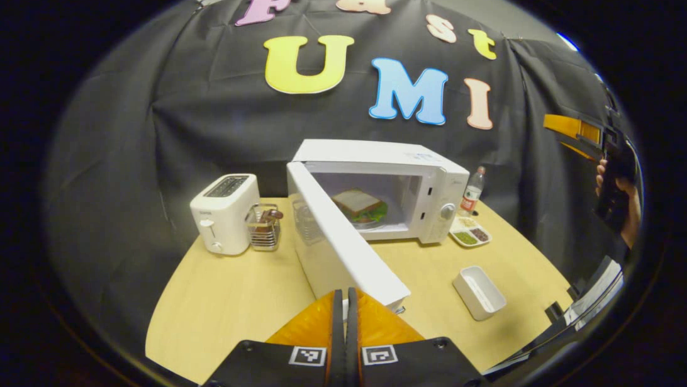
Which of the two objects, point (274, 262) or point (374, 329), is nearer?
point (374, 329)

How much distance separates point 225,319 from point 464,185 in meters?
0.684

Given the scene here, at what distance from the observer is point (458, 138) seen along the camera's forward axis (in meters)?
0.791

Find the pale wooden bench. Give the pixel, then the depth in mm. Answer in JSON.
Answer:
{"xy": [234, 297], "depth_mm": 353}

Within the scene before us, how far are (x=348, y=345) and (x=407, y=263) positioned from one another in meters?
0.481

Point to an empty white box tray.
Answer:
(479,291)

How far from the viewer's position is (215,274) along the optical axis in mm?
405

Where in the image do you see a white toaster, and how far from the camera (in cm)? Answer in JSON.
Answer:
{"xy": [223, 213], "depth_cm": 42.4}

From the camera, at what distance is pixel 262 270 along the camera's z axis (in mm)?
449

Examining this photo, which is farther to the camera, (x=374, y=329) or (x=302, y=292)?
(x=302, y=292)

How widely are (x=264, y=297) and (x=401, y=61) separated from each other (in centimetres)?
101.1

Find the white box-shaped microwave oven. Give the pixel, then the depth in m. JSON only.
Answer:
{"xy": [423, 178], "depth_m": 0.487}

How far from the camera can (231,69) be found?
541 millimetres

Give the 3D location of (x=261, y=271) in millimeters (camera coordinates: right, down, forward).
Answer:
(-210, 224, 447)

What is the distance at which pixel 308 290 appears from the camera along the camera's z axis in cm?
41.0

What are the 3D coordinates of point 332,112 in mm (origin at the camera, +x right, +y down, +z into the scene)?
(-40, -341, 695)

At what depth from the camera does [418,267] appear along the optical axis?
1.588 feet

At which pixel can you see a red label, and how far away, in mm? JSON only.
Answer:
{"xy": [467, 206], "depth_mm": 705}

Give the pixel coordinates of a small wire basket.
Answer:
[264,227]

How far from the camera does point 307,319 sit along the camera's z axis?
0.309 feet

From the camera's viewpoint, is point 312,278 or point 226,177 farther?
point 226,177

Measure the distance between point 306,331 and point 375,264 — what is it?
9.6cm

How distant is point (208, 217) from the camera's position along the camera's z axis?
0.416m
